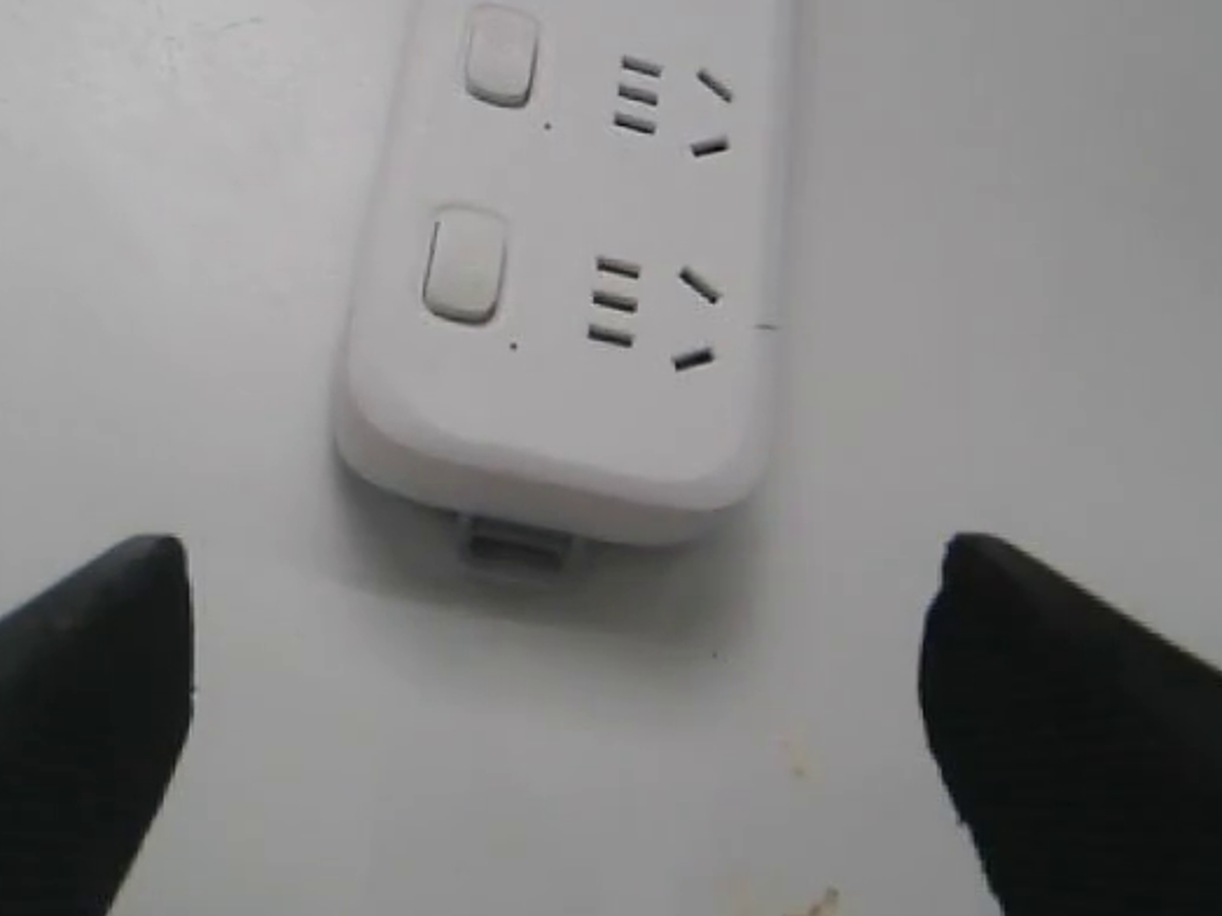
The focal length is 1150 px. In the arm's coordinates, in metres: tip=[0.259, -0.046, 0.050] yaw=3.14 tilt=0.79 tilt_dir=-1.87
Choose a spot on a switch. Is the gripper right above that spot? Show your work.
Switch: pixel (466, 258)
Going straight down, the gripper lands at: (443, 719)
Error right in the image ~ -0.004 m
Error up in the image ~ 0.068 m
Image right, in the arm's axes = (cos(yaw), sin(yaw)) = (cos(3.14), sin(3.14)) = (-1.000, 0.002)
Image up, in the arm's axes = (-sin(yaw), cos(yaw)) = (-0.002, -1.000)
Move = error right * image right + error up * image up = -0.004 * (-1.000, 0.002) + 0.068 * (-0.002, -1.000) = (0.004, -0.068) m
Target = tip + move = (0.259, -0.046) + (0.004, -0.068) = (0.263, -0.114) m
Length of the move = sqrt(0.004**2 + (-0.068)**2) = 0.068 m
Lined up (within 0.02 m)? 0.068 >= 0.02, so no
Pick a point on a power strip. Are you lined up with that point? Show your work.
Power strip: pixel (559, 361)
Going straight down, the gripper lands at: (443, 719)
Error right in the image ~ 0.011 m
Error up in the image ~ 0.051 m
Image right, in the arm's axes = (cos(yaw), sin(yaw)) = (cos(3.14), sin(3.14)) = (-1.000, 0.002)
Image up, in the arm's axes = (-sin(yaw), cos(yaw)) = (-0.002, -1.000)
Move = error right * image right + error up * image up = 0.011 * (-1.000, 0.002) + 0.051 * (-0.002, -1.000) = (-0.011, -0.051) m
Target = tip + move = (0.259, -0.046) + (-0.011, -0.051) = (0.248, -0.097) m
Length of the move = sqrt((-0.011)**2 + (-0.051)**2) = 0.052 m
Lined up (within 0.02 m)? 0.052 >= 0.02, so no
